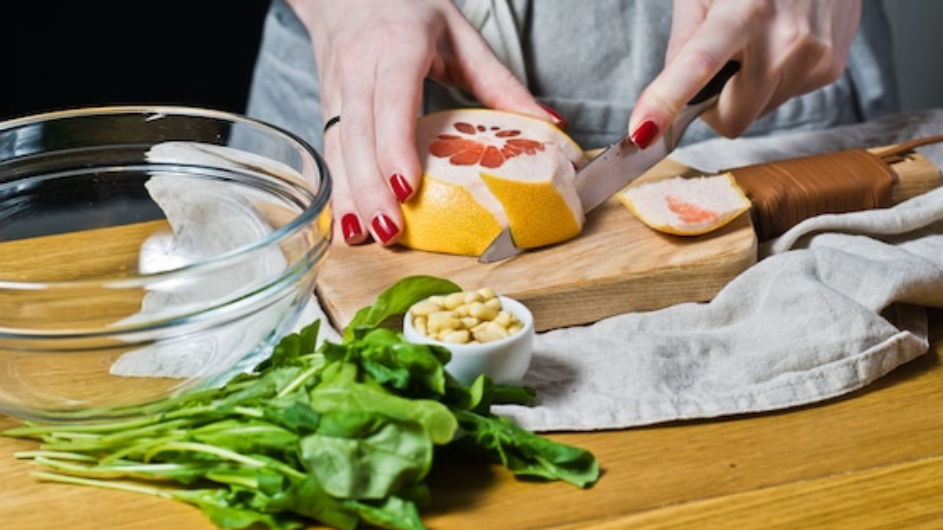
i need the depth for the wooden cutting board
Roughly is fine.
about 122 cm
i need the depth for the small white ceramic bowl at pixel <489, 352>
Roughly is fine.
about 106 cm
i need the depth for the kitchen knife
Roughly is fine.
about 128 cm
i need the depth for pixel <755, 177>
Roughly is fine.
about 130 cm
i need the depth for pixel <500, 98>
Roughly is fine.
about 133 cm
